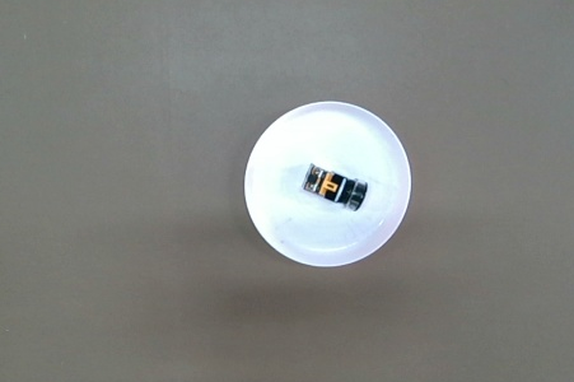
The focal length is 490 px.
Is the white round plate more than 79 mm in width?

Yes.

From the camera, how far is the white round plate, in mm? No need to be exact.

Approx. 559 mm.

